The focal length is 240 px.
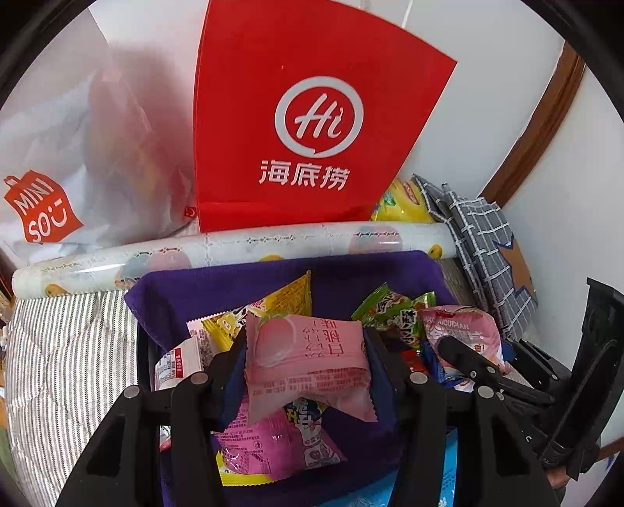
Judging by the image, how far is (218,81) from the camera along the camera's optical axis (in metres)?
0.13

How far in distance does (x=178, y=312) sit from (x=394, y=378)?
18.8cm

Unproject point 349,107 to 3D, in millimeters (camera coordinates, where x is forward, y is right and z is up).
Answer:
(179, 38, 149)

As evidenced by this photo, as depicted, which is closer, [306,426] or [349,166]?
[306,426]

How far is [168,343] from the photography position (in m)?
0.17

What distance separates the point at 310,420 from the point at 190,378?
3.54 inches

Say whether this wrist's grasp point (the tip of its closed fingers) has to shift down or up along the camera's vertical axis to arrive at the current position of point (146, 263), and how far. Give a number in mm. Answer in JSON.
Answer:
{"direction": "up", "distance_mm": 41}

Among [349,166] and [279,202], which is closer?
[349,166]

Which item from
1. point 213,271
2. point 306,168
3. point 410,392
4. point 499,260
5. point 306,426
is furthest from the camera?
point 499,260

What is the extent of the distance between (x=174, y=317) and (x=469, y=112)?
1.817ft

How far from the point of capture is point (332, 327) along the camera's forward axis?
0.353ft

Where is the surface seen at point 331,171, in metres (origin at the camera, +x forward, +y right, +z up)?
(0.236, 0.025, 0.105)

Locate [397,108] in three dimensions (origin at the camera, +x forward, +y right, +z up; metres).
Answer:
(0.182, 0.088, 0.159)

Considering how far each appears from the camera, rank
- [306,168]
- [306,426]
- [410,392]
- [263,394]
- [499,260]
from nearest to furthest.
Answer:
[410,392], [263,394], [306,426], [306,168], [499,260]

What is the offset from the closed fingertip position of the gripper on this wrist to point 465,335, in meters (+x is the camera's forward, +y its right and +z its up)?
(0.009, 0.113, -0.011)

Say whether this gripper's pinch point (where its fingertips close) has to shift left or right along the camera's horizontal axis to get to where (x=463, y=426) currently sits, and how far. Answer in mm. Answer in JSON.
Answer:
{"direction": "right", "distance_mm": 55}

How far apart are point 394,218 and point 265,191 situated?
0.19 meters

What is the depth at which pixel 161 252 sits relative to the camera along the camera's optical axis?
18.6cm

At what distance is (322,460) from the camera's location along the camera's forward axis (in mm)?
125

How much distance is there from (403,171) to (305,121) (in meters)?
0.29

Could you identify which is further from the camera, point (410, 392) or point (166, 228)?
point (166, 228)

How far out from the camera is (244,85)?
143 mm

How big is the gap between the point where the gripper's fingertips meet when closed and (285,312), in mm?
37

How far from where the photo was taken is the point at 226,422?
6.6 cm

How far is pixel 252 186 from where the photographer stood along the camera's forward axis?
0.757 ft

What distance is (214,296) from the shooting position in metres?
0.21

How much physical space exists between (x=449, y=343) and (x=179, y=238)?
0.804 feet
